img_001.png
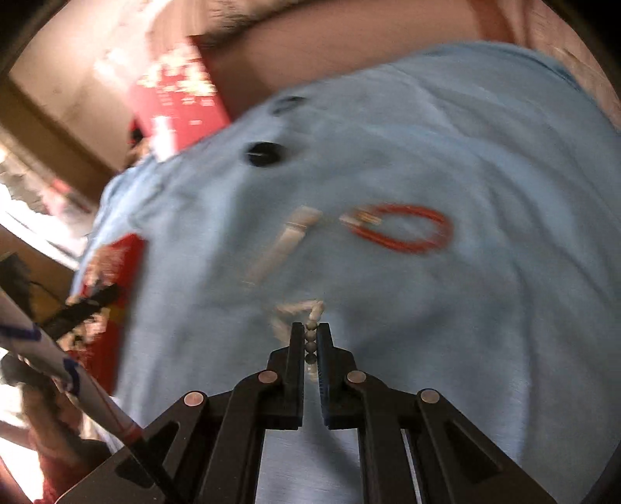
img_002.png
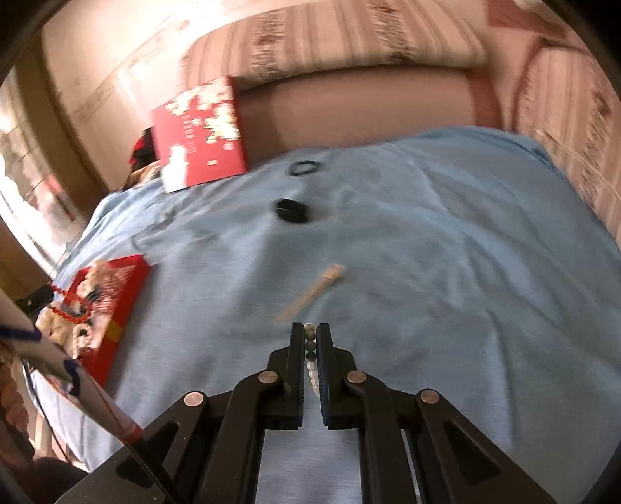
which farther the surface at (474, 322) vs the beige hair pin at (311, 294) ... the beige hair pin at (311, 294)
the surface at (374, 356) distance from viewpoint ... 180 millimeters
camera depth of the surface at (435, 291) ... 202 millimeters
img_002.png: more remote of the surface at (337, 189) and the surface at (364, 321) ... the surface at (337, 189)
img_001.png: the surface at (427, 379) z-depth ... 111 millimeters
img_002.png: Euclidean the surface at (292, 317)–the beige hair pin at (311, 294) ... 30 millimeters
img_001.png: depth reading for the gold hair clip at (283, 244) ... 197 millimeters
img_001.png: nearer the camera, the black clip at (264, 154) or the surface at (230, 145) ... the black clip at (264, 154)
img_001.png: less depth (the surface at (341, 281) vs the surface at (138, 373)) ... the surface at (341, 281)
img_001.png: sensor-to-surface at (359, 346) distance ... 137 millimeters
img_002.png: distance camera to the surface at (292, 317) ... 223 millimeters
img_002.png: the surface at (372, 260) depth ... 243 millimeters
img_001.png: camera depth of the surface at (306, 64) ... 343 millimeters
